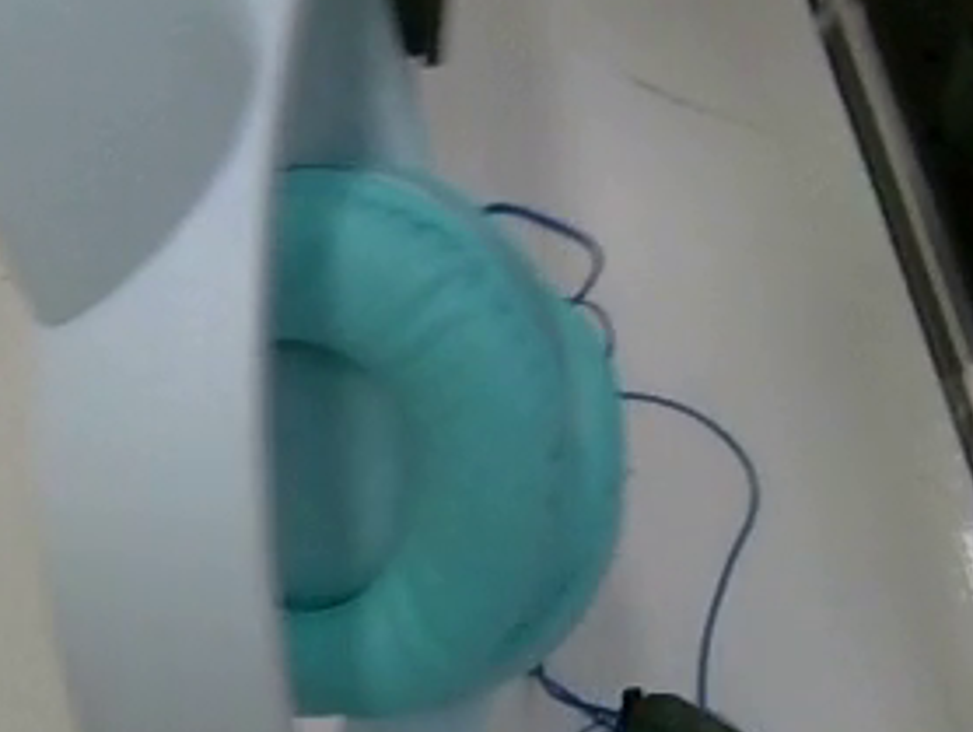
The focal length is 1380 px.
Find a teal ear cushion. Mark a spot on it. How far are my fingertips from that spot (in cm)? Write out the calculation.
Where the fingertips would meet: at (234, 720), depth ≈ 14.9 cm
Teal ear cushion: at (397, 281), depth ≈ 18.1 cm
Ahead = object depth − fingertip depth = 18.1 − 14.9 = 3.2 cm
Right of the fingertips ≈ 2.0 cm
Down from the fingertips ≈ -5.4 cm
Straight-line distance = √(ahead² + right² + down²) = √(3.2² + 2.0² + (-5.4)²) = 6.6 cm
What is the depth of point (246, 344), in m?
0.149
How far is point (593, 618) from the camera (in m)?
0.496
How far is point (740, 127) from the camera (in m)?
0.586
